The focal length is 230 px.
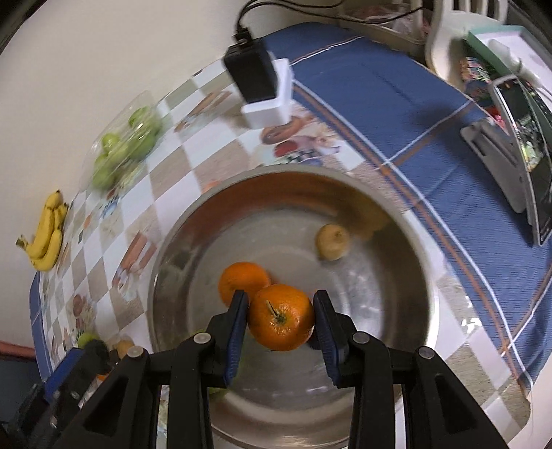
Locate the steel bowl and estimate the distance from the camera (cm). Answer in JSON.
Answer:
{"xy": [400, 243], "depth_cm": 13.5}

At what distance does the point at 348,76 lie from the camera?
0.774ft

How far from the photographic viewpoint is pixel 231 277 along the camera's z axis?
155 mm

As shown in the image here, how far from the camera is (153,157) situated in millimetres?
291

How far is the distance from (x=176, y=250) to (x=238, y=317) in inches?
4.87

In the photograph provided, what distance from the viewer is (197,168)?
25.0 cm

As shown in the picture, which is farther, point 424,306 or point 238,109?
point 238,109

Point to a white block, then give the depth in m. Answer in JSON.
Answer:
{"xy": [271, 113], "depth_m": 0.221}

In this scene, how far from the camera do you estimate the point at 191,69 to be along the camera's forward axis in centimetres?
34.1

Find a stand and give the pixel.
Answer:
[502,169]

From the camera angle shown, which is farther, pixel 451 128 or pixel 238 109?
pixel 238 109

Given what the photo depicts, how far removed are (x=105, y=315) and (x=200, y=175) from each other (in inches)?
9.40

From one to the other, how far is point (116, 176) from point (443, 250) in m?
0.44

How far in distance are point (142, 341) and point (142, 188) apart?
203 millimetres

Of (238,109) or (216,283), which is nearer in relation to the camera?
(216,283)

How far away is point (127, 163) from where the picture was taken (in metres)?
0.29

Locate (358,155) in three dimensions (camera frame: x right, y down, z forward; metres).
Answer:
(0.077, -0.066, 0.194)

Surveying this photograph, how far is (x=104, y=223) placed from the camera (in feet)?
0.93

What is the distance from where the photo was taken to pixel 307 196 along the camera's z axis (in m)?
0.18

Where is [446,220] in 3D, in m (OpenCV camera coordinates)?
(0.145, -0.006, 0.150)

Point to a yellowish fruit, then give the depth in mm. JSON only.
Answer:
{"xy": [332, 241], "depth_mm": 154}
